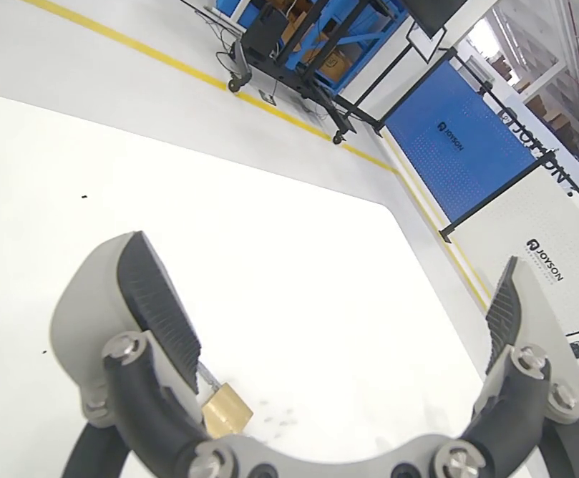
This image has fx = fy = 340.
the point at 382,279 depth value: 0.529 m
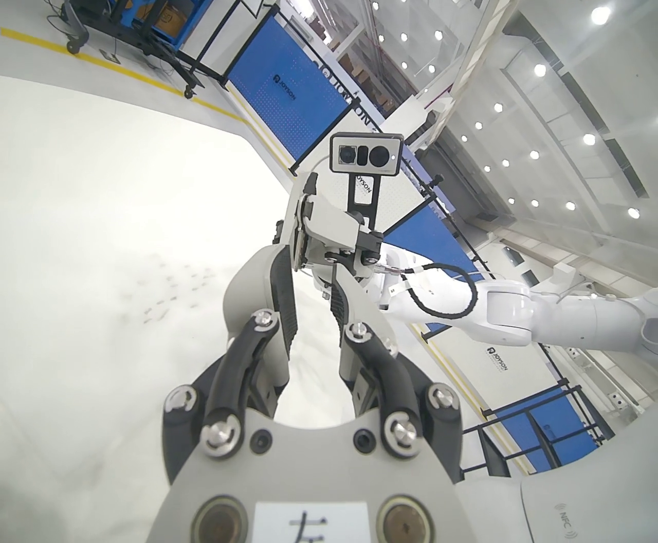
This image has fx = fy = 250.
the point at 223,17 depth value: 2.463 m
